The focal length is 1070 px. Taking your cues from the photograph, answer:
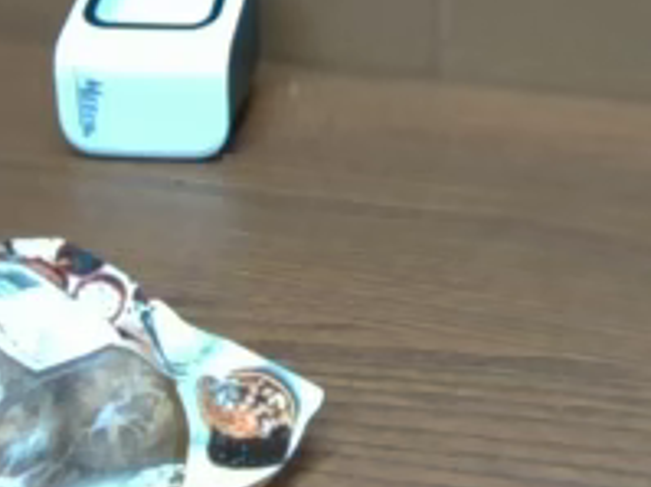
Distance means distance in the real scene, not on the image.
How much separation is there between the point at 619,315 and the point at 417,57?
27.0cm

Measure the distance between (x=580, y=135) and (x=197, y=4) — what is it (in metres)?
0.21

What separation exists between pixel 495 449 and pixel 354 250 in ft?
0.47

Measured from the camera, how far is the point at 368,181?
1.757 feet

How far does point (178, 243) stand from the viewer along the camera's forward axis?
0.49m

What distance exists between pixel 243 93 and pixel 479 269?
0.659 feet

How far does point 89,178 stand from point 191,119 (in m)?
0.06

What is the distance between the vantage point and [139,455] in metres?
0.34

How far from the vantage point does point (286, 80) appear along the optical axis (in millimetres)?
648

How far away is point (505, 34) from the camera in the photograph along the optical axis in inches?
24.23

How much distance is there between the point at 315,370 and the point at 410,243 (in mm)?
97

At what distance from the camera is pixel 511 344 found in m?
0.41

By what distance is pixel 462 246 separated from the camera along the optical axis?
479 mm

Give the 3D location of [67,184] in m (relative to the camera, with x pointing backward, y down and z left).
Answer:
(-0.546, -0.030, 0.127)

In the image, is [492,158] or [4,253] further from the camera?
[492,158]

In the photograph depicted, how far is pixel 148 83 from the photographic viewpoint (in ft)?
1.77

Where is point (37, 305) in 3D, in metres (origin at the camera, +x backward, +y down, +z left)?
(-0.364, 0.020, 0.093)

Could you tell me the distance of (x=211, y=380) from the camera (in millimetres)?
357

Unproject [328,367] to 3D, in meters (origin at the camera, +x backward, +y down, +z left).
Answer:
(-0.409, 0.047, -0.002)
